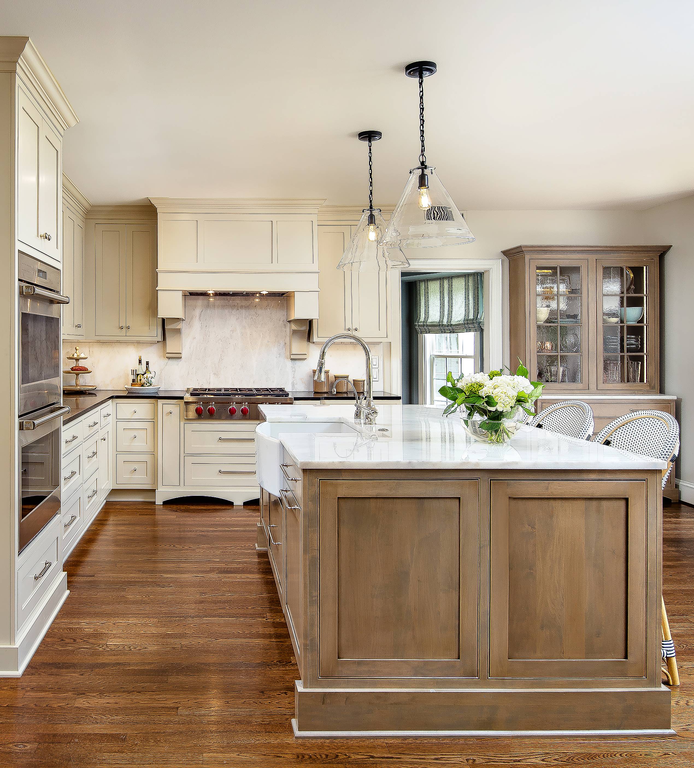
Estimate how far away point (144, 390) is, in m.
5.449
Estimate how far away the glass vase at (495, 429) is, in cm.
236.3
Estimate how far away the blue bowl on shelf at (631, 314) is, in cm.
550.8
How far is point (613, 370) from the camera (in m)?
5.492
